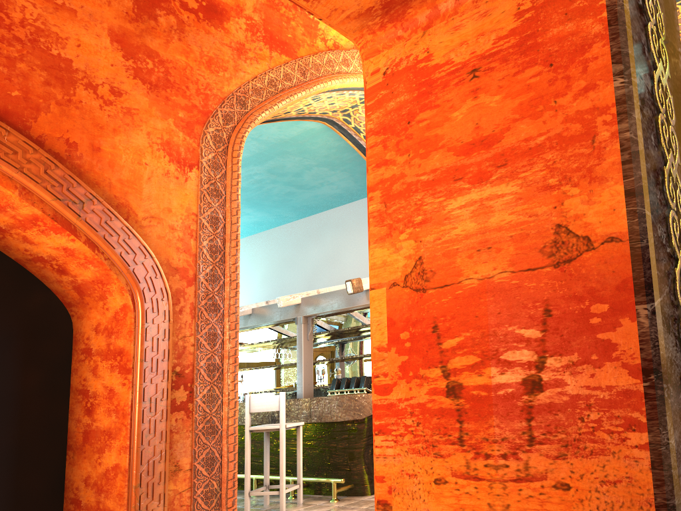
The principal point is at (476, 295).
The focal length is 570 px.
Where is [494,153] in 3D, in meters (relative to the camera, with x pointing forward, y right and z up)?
(1.99, 0.05, 0.50)

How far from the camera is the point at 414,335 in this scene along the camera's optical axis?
2108 millimetres

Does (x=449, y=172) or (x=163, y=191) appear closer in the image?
(x=449, y=172)

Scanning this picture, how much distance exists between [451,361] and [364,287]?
5.12 m

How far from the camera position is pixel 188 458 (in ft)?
12.0

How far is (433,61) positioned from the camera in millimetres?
2188

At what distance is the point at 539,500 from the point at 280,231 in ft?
32.2

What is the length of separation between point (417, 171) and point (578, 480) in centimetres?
126

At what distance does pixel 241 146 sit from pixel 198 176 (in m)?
0.40

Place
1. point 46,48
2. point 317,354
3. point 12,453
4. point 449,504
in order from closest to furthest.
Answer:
1. point 449,504
2. point 46,48
3. point 12,453
4. point 317,354

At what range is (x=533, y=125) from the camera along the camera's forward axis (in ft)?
6.26

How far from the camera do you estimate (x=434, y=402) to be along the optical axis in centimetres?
202

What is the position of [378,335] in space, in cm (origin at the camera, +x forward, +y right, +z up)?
(221, -38, -15)

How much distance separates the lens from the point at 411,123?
2.22 metres

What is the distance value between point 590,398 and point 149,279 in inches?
121

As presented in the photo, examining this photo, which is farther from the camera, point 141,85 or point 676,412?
point 141,85

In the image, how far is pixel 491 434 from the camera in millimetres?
1882

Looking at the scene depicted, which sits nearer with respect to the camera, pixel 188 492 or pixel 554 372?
pixel 554 372

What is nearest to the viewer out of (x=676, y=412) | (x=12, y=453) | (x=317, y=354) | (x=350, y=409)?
(x=676, y=412)

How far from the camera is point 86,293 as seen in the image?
3.68 meters

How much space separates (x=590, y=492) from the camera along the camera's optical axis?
1.67 m

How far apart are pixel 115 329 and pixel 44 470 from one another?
1053 mm

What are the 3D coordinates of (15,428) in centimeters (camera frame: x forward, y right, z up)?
(358, -290, -84)
